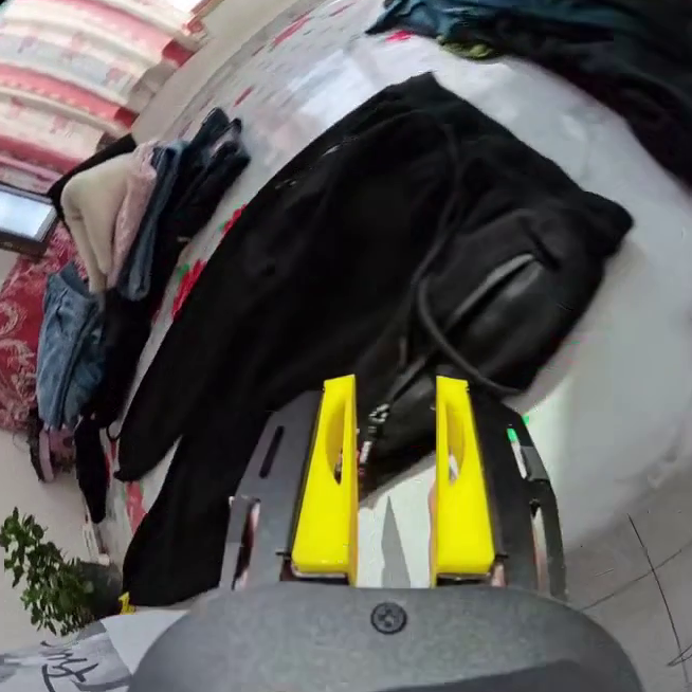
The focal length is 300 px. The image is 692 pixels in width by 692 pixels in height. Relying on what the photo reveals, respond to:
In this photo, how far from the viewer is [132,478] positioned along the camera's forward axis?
0.685 meters

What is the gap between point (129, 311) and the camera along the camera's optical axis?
0.741 meters

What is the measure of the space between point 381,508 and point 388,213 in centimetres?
30.7

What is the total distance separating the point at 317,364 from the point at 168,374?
44.2 centimetres

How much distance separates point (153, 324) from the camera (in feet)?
2.499

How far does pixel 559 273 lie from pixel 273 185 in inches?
18.69

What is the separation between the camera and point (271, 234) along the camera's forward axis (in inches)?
17.80

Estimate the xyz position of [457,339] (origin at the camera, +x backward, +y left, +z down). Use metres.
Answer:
(-0.224, -0.088, -0.007)

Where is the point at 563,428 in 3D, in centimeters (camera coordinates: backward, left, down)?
(-19.0, -17.4, 6.2)

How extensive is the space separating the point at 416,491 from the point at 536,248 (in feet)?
0.766

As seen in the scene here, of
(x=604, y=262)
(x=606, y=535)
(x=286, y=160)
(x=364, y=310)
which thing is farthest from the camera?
(x=286, y=160)

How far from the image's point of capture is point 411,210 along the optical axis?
29.4cm

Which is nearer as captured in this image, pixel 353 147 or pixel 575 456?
pixel 575 456

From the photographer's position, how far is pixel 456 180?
26.9 cm

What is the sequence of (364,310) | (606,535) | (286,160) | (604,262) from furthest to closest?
1. (286,160)
2. (364,310)
3. (604,262)
4. (606,535)

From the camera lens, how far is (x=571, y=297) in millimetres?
181

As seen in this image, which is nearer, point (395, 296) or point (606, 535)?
point (606, 535)

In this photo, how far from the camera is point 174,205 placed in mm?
627

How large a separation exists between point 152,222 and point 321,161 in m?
0.478

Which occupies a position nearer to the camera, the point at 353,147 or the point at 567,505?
the point at 567,505

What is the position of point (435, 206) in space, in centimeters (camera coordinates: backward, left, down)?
(-28.1, -8.8, -14.5)

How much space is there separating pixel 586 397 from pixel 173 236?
865 mm

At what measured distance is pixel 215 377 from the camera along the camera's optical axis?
468 mm
